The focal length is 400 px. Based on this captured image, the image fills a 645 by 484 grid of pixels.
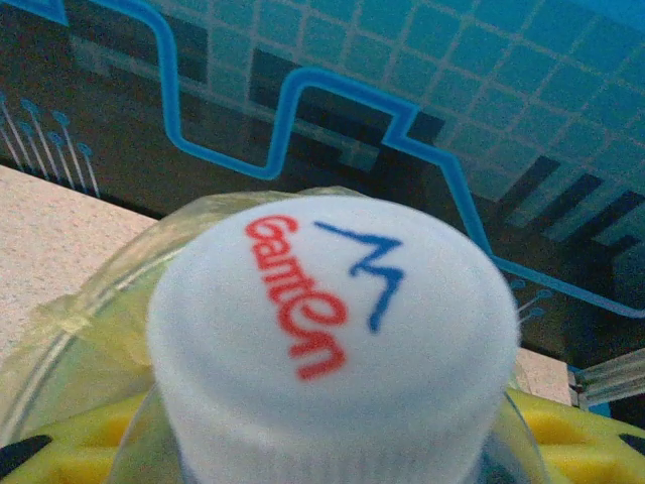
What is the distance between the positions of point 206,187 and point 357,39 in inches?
10.23

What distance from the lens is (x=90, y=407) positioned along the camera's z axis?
205 mm

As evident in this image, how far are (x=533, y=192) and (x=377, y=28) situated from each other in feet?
0.693

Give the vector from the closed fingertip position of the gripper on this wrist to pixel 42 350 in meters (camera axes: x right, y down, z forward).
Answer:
(-0.130, 0.013, 0.085)

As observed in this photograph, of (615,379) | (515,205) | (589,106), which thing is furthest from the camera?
(615,379)

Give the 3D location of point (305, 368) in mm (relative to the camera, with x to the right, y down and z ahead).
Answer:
(-2, 16, 51)

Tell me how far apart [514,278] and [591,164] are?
0.179 meters

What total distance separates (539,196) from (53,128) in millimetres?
544

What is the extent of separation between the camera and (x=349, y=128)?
14.58 inches

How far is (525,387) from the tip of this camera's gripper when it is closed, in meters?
0.554

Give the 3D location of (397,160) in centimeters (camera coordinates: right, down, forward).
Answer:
(7.2, -8.3, 38.6)

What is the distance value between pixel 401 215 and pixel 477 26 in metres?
0.273

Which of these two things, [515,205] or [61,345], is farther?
[515,205]

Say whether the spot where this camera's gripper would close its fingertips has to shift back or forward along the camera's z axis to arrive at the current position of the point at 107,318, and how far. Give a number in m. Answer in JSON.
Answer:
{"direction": "forward", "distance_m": 0.106}

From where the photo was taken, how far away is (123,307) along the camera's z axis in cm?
20.5

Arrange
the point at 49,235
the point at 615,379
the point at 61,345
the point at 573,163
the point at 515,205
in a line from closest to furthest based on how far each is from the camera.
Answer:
the point at 61,345 < the point at 573,163 < the point at 515,205 < the point at 49,235 < the point at 615,379

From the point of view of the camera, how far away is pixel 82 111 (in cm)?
43.3

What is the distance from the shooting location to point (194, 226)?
0.745 feet

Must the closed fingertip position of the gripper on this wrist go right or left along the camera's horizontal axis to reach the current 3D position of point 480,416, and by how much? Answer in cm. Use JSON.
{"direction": "right", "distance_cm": 1.9}

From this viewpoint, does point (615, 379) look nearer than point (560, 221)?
No

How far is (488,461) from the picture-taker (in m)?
0.060

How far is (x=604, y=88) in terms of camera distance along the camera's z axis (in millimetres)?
290

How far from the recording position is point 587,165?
34.0cm

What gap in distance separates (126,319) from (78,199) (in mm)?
413

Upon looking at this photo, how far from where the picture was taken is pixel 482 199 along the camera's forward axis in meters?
0.397

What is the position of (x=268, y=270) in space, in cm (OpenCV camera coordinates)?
(-0.9, 0.4, 6.2)

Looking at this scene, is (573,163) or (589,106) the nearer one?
(589,106)
